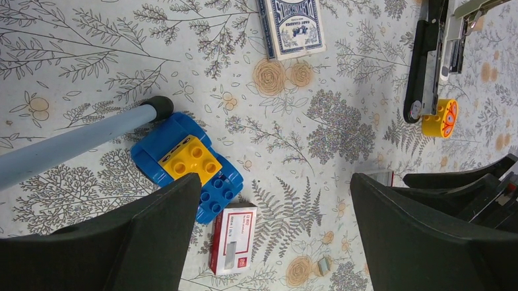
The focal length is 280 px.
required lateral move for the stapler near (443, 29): Right.
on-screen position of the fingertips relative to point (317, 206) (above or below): Above.
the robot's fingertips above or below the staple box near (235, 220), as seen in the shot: Above.
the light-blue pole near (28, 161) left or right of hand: Left.
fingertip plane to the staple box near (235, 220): 3.6 cm.
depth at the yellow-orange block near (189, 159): 20.4 cm.
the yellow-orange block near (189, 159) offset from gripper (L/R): Left: 6.4 cm.
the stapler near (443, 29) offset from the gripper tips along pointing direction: 30.5 cm.
